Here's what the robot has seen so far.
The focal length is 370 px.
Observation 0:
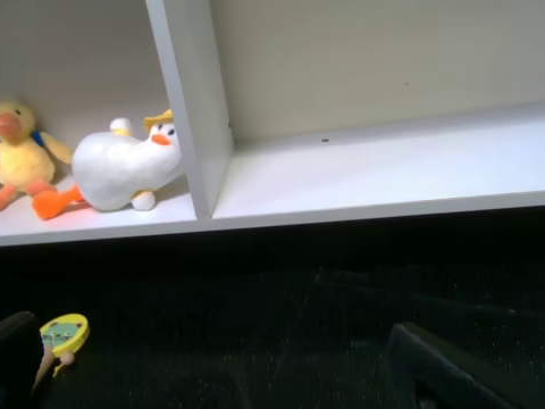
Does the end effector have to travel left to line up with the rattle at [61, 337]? yes
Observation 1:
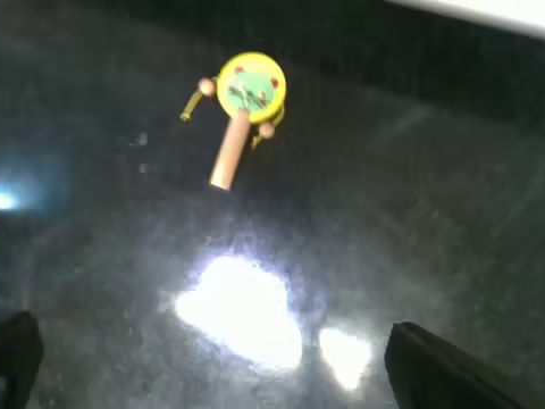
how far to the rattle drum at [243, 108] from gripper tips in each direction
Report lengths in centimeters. right 1.4 cm, up 1.2 cm and forward 18.8 cm
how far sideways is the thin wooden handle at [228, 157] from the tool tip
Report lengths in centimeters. right 0.4 cm
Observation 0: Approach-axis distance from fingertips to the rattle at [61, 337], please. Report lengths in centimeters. 16.2 cm
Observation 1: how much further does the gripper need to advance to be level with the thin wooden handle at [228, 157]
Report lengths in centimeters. 17.6 cm
